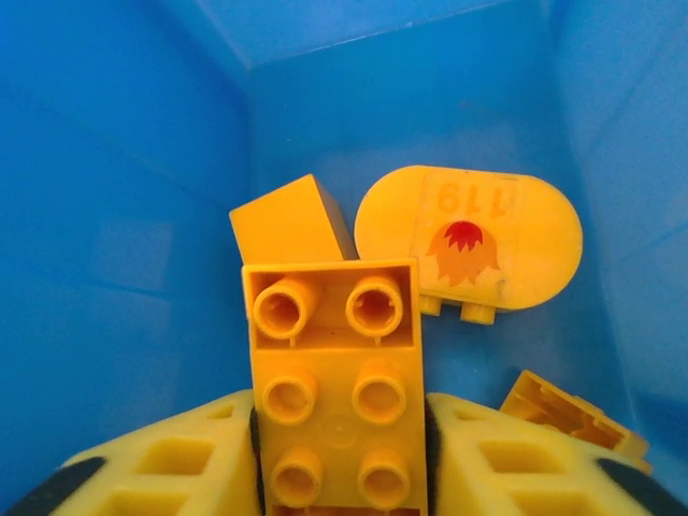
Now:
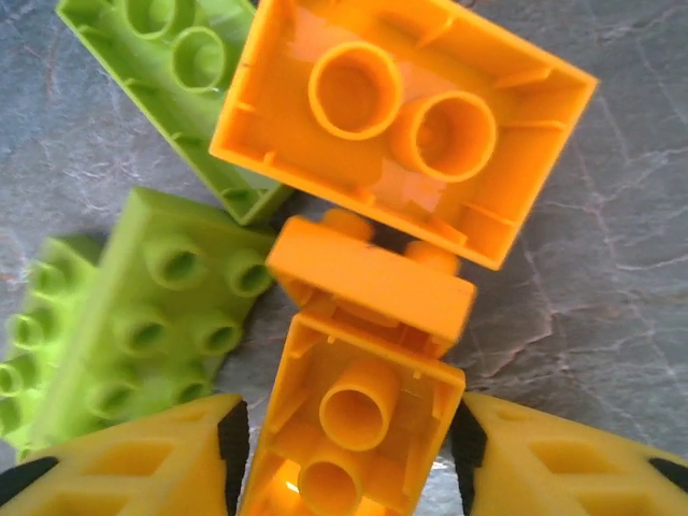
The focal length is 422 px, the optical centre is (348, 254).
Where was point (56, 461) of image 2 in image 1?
on the gripper
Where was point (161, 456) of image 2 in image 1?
on the gripper
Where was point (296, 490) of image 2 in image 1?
out of view
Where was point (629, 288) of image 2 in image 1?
out of view
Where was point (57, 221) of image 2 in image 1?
out of view
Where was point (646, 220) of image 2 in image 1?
out of view
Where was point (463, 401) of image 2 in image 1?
on the gripper
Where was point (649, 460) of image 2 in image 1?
on the gripper
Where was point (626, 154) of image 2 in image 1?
out of view
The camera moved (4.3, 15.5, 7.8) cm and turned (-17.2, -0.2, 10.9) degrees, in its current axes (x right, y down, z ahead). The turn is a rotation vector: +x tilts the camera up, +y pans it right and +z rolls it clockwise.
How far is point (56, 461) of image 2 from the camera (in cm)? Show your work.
Match in image 1: it moves with the camera, so can't triangulate
Depth by eye ≈ 6.2 cm
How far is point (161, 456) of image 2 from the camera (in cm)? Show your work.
Match in image 1: it moves with the camera, so can't triangulate
Depth by eye ≈ 7.0 cm
